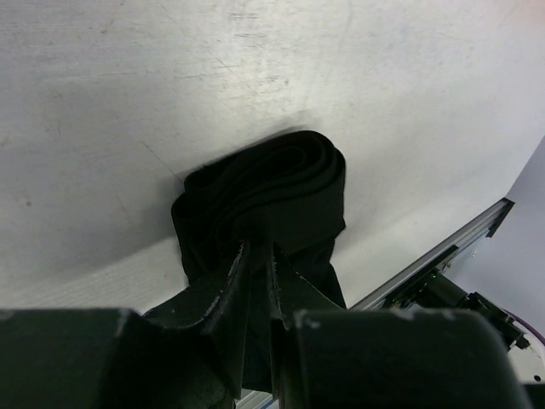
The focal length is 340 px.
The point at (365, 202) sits 25.8 cm from the camera.
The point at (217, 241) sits 14.6 cm from the camera.
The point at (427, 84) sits 22.1 cm from the camera.
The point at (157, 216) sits 14.0 cm from the camera.
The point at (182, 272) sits 16.9 cm from the camera.
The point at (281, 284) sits 9.4 cm from the camera.
